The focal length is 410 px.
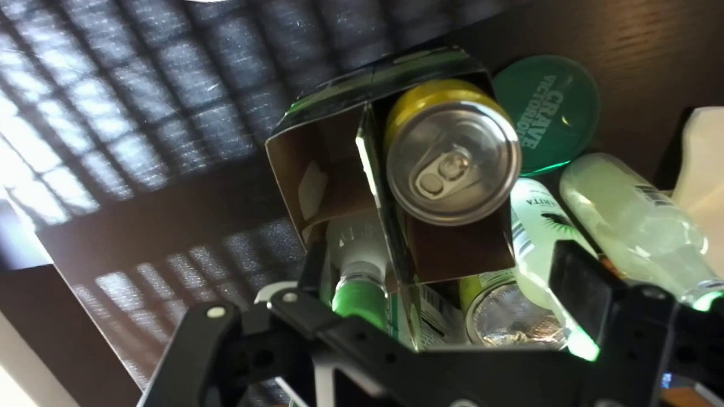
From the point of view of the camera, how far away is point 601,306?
12.8 centimetres

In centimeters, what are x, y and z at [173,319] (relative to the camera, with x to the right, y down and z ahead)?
(-18.8, 11.1, 41.0)

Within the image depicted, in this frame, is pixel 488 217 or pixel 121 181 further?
pixel 121 181

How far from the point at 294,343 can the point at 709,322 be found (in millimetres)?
110

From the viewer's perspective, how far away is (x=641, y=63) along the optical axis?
0.28 m

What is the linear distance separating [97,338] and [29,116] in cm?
72.1

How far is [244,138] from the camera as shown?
31.8 centimetres

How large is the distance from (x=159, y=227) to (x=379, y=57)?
23.6 centimetres

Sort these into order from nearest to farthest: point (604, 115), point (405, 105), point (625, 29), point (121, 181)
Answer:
point (405, 105)
point (625, 29)
point (604, 115)
point (121, 181)

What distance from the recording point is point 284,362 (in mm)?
116

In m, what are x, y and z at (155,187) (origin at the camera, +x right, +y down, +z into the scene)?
(-0.172, -0.015, 0.342)

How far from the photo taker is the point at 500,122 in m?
0.16

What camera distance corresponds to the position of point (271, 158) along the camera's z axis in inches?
8.05

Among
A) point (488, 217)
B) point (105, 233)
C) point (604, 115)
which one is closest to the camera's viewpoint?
point (488, 217)

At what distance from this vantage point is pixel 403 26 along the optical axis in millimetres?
276

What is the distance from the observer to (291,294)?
11.6 cm

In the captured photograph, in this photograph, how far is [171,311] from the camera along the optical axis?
406 millimetres

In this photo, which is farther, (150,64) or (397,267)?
(150,64)

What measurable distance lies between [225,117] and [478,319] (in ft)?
0.80

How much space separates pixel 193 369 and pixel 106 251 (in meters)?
0.35

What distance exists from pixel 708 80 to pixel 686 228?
0.12 meters

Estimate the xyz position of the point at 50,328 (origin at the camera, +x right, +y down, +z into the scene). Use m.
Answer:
(-0.652, 0.253, 0.862)

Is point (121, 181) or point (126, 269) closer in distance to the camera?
point (121, 181)
